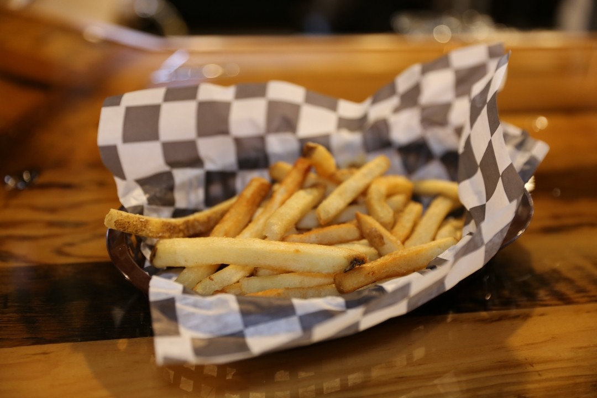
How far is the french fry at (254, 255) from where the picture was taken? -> About 352 millimeters
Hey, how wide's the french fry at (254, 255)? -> About 14 millimeters
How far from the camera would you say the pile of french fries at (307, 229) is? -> About 414 millimeters
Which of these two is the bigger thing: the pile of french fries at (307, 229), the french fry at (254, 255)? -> The pile of french fries
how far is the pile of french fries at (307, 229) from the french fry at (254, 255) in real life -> About 68 millimeters
